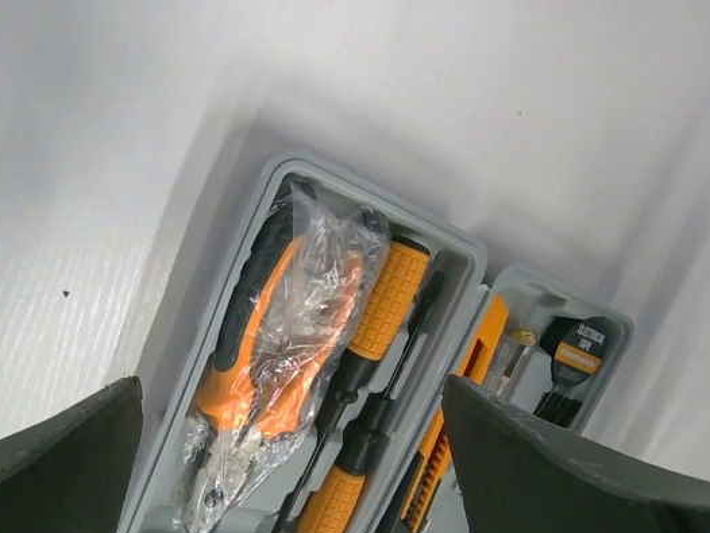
To center on the screwdriver near x=330, y=506, the arm must translate right.
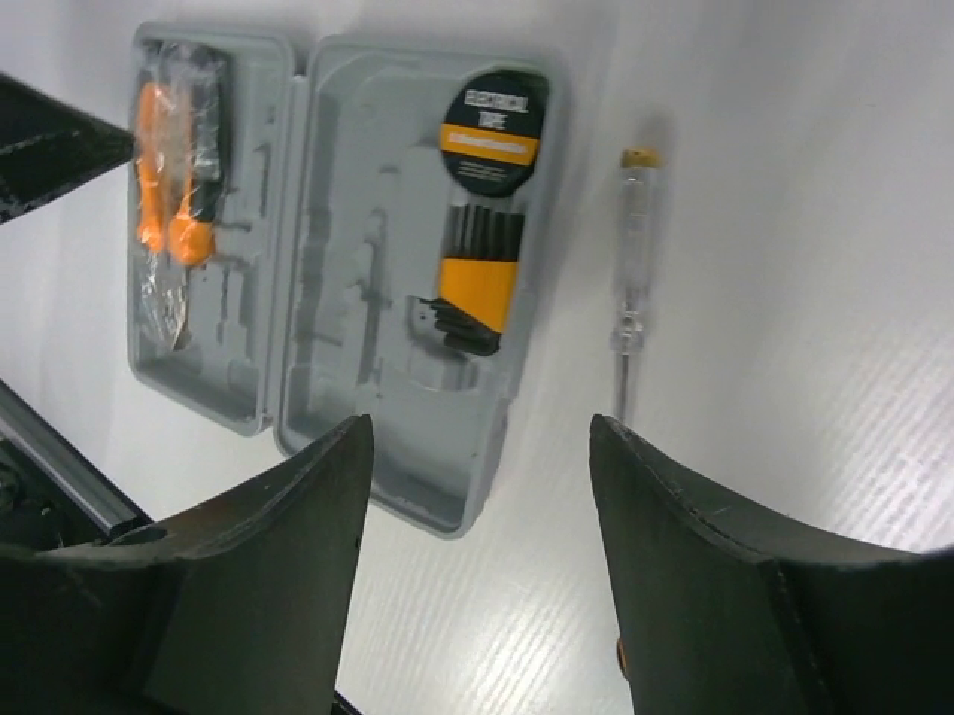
To center on the grey case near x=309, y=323, the arm must translate left.
